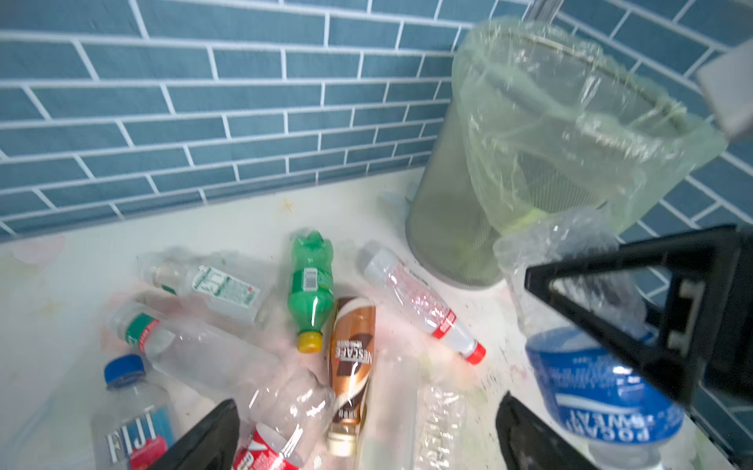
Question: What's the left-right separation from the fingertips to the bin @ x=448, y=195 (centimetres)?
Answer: 12.1cm to the right.

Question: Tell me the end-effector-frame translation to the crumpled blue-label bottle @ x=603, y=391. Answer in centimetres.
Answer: 12.6cm to the right, 3.3cm down and 3.2cm forward.

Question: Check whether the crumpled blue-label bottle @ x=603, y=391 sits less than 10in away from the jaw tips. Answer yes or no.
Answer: Yes.

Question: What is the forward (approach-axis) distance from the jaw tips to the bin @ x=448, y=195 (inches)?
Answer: Approximately 12.1in.

